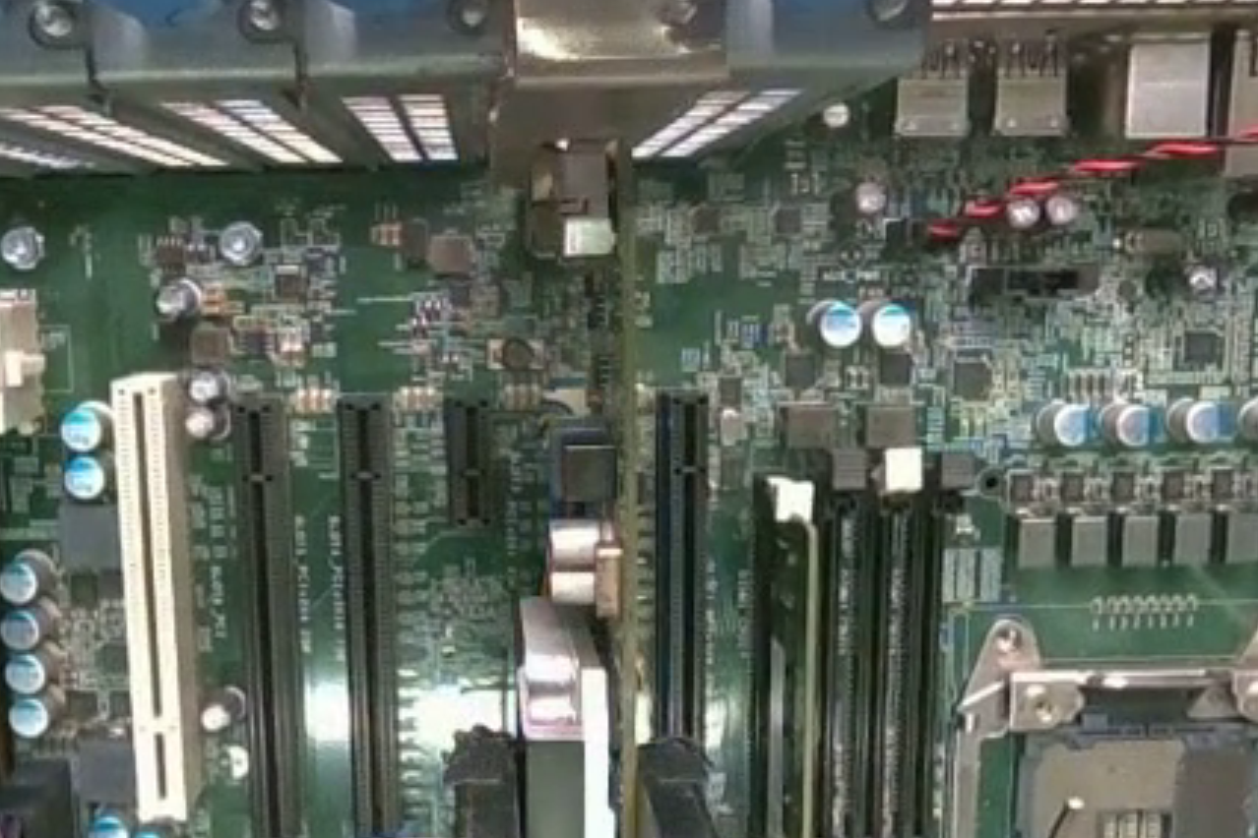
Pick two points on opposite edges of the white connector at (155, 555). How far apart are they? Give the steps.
True size ≈ 8.6 cm
Endpoints: (147, 372), (168, 818)
Apparent size = √((168 − 147)² + (818 − 372)²) = 446 px
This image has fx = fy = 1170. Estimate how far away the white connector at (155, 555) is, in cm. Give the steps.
Distance from the camera = focal length × true size / apparent size = 1170 × 8.6 / 446 = 22.6 cm
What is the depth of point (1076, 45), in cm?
20.3
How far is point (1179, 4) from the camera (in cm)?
18.3
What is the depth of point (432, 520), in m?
0.23
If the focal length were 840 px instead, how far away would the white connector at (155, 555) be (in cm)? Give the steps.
Distance from the camera = focal length × true size / apparent size = 840 × 8.6 / 446 = 16.2 cm
